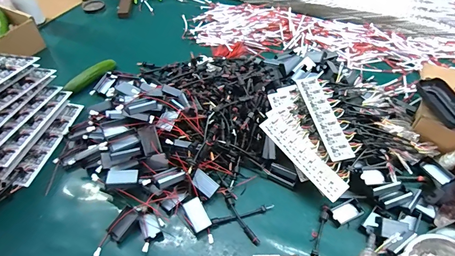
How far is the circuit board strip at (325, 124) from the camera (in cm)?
54.5
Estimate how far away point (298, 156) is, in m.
0.522
